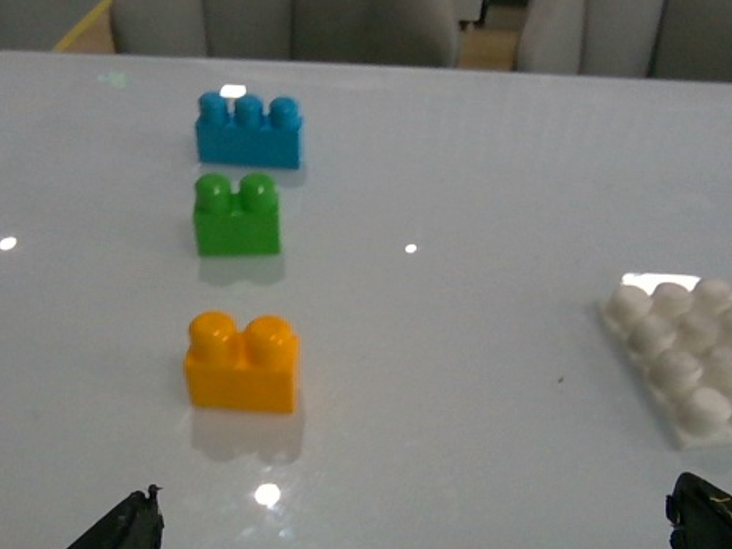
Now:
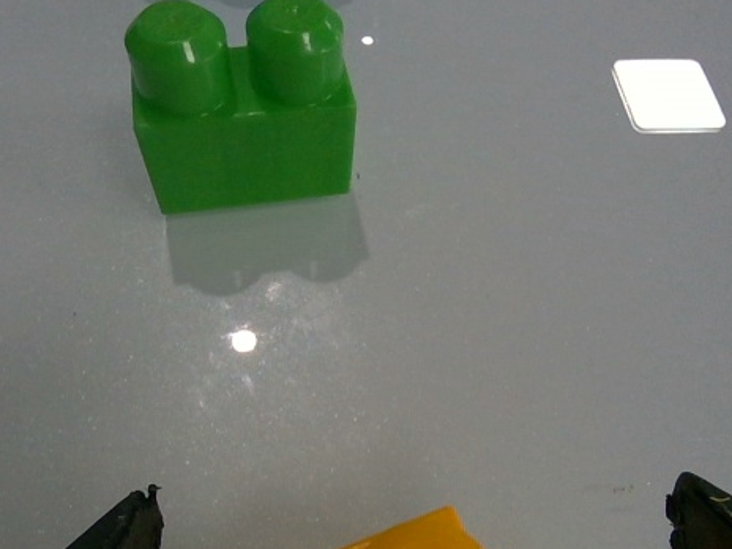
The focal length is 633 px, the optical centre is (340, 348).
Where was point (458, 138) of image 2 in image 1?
[335, 239]
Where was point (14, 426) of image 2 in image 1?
[127, 318]
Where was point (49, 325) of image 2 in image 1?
[146, 288]
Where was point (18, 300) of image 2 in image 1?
[135, 280]
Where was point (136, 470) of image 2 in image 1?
[172, 334]
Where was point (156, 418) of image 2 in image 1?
[183, 320]
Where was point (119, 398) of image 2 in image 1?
[169, 313]
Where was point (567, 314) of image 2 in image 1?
[362, 303]
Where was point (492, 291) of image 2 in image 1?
[332, 292]
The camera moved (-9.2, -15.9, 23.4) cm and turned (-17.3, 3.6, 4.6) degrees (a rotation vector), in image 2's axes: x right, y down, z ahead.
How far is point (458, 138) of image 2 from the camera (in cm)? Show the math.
Match in image 1: (335, 239)
Lens distortion: small
Without the rotation = (335, 239) rotated by (17.3, -3.6, -4.6) degrees = (274, 27)
Disparity in x = 274 - 458 = -184 px
Pixels from centre = 274 - 340 = -66 px
Depth = (focal length * move right - pixels from centre * move ahead) / disparity = (633 * (-9.2) - (-66) * 23.4) / (-184) = (-5823.6 - (-1544.4)) / (-184) = -4279.2 / (-184) = 23.3 cm
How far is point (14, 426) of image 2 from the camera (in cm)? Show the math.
Match in image 1: (127, 318)
Lens distortion: small
Without the rotation = (127, 318) rotated by (17.3, -3.6, -4.6) degrees = (57, 135)
Disparity in y = 135 - 426 = -291 px
Pixels from centre = 135 - 348 = -213 px
Depth = (focal length * move down - pixels from centre * move ahead) / disparity = (633 * (-15.9) - (-213) * 23.4) / (-291) = (-10064.7 - (-4984.2)) / (-291) = -5080.5 / (-291) = 17.5 cm
